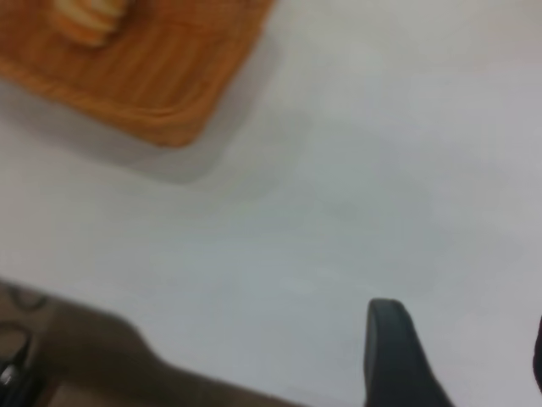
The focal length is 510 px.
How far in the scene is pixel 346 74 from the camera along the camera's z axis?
0.535 metres

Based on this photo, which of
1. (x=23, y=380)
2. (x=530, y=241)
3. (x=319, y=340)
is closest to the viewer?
(x=319, y=340)

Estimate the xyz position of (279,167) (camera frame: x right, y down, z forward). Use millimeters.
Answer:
(13, -38, 485)

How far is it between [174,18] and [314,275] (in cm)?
30.5

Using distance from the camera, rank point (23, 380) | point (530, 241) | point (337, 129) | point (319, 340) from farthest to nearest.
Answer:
point (23, 380), point (337, 129), point (530, 241), point (319, 340)

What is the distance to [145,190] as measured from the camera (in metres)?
0.470

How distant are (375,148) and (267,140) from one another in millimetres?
105

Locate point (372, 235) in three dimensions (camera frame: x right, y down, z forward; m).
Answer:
(0.094, 0.025, 0.457)

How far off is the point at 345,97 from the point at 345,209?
0.125 m

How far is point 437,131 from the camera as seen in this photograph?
507 mm

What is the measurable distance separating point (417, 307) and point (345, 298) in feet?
0.196

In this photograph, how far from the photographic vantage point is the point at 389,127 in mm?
508

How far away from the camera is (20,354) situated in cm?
121.9

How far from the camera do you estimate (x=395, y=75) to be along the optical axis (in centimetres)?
53.6

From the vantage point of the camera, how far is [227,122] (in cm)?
50.5

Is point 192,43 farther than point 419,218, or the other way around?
point 192,43

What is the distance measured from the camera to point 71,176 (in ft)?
1.553

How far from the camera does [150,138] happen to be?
0.450m

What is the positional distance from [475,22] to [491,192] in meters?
0.212

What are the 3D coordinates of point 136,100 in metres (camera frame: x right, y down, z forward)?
(-0.124, -0.102, 0.494)

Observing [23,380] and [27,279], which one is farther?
[23,380]

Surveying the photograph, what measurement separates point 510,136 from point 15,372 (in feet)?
3.782

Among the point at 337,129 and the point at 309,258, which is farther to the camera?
the point at 337,129
